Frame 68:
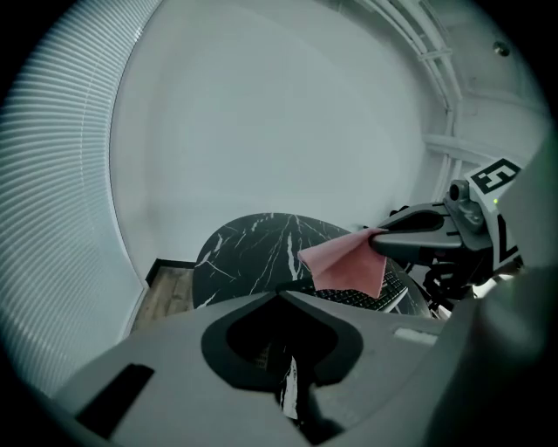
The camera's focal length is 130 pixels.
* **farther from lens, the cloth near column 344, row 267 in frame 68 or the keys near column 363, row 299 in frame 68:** the keys
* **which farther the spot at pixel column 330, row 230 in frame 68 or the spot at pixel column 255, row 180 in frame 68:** the spot at pixel column 255, row 180 in frame 68
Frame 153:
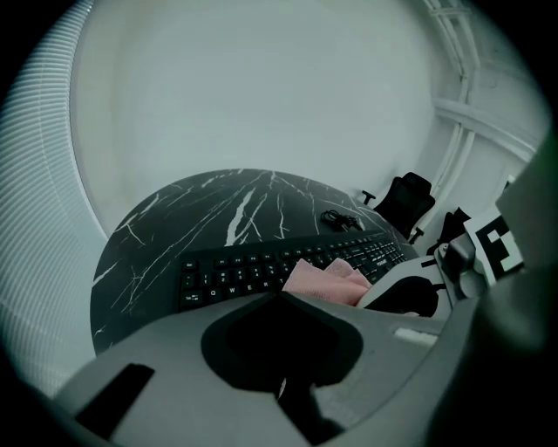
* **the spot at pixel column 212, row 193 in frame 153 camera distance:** 31.9 cm
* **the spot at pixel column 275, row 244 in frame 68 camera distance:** 42.5 cm
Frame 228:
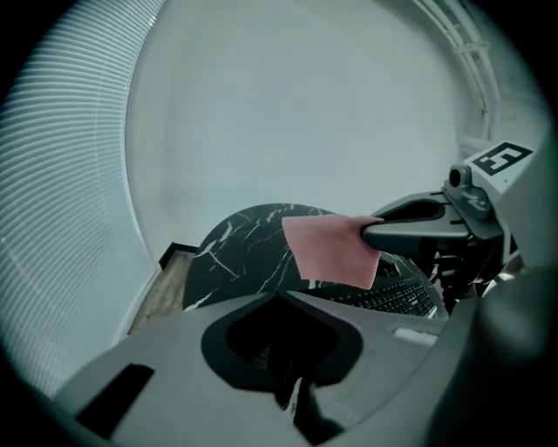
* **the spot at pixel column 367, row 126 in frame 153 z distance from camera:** 75.0 cm
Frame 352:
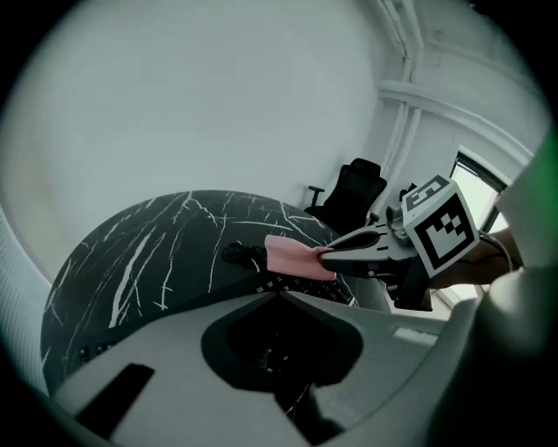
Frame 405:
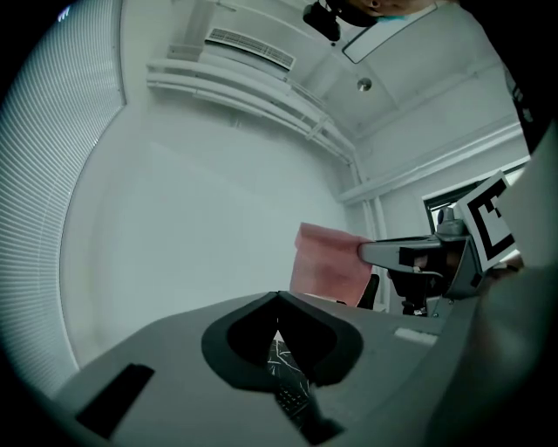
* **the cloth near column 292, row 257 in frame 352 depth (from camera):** 20.8 cm
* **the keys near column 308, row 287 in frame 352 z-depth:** 20.8 cm
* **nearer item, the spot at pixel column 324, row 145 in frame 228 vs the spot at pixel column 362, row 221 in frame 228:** the spot at pixel column 362, row 221 in frame 228
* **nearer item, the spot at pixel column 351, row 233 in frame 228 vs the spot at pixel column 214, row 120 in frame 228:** the spot at pixel column 351, row 233 in frame 228
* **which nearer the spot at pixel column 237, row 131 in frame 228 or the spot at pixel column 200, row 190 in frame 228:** the spot at pixel column 237, row 131 in frame 228
